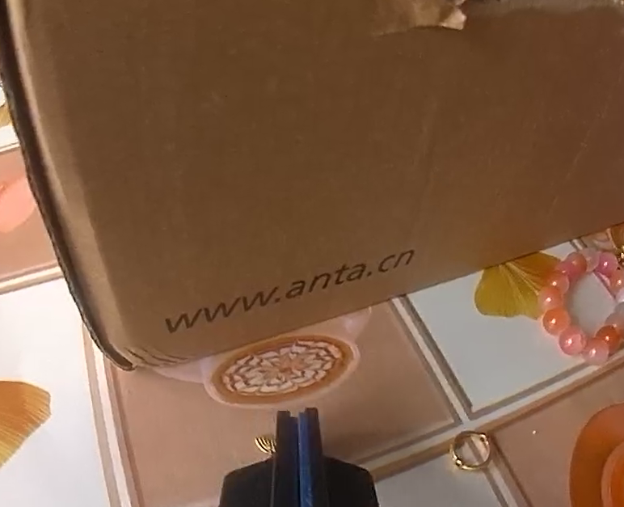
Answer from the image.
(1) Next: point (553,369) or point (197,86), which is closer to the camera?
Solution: Point (197,86), by the look of it.
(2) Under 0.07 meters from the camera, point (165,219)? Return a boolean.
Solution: false
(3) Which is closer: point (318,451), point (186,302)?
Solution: Point (318,451) is in front.
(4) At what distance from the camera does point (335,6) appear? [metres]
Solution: About 0.079 meters.
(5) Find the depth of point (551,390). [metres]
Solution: The camera is 0.142 meters from point (551,390).
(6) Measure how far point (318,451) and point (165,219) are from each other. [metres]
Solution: About 0.057 meters apart.
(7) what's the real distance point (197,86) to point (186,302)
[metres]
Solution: I get 0.056 meters.
